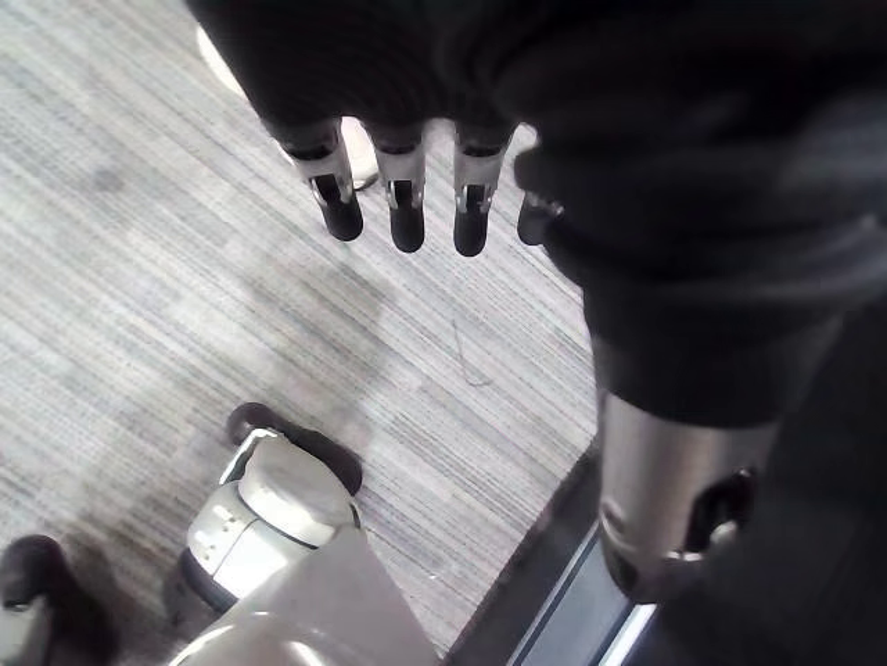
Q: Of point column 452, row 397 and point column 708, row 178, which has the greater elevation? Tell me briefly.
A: It's point column 708, row 178.
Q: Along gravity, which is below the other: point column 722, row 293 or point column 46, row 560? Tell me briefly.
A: It's point column 46, row 560.
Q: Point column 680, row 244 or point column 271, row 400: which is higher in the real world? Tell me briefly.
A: Point column 680, row 244 is higher.
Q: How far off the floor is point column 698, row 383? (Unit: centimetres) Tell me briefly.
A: Its height is 50.0 cm.
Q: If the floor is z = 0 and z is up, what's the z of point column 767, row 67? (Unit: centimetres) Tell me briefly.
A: Its height is 52.3 cm.
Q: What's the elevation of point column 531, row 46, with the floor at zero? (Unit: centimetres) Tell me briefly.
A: It's 50.9 cm up.
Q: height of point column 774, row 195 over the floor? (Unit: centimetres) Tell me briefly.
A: Its height is 51.8 cm.
